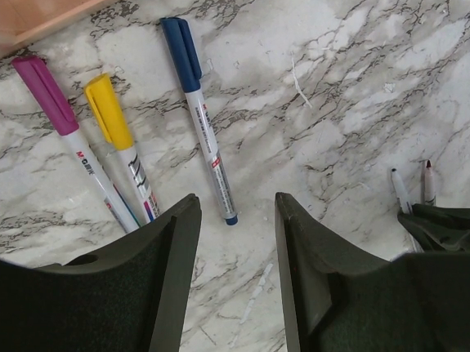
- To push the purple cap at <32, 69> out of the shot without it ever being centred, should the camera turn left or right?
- right
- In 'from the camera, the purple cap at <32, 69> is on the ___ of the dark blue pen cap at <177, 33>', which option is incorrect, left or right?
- right
